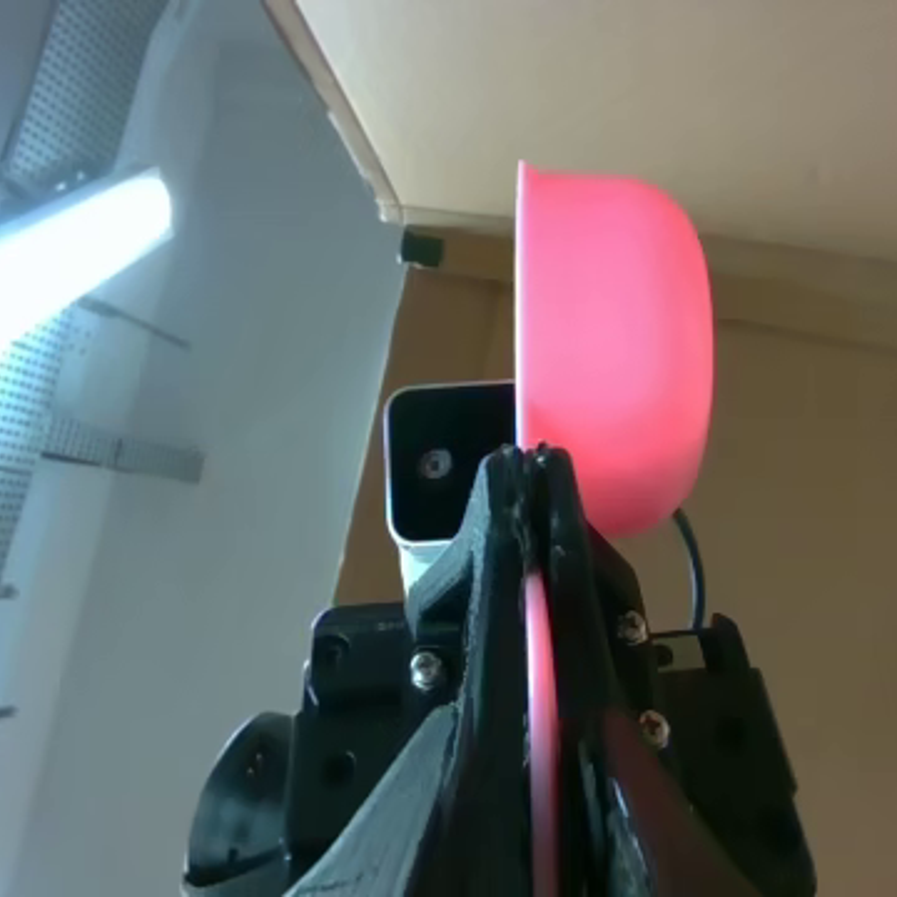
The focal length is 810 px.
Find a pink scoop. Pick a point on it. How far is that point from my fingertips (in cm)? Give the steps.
Where the fingertips would meet: at (528, 744), depth: about 9.5 cm
Pink scoop: at (614, 282), depth: about 13.5 cm
Forward = object depth - fingertip depth = 13.5 - 9.5 = 4.0 cm
Right of the fingertips: about 1.4 cm
Down from the fingertips: about -6.2 cm
Straight-line distance = sqrt(forward^2 + right^2 + down^2) = sqrt(4.0^2 + 1.4^2 + (-6.2)^2) = 7.5 cm
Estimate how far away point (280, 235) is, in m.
2.53
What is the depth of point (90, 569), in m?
2.45
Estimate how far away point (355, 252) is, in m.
2.48
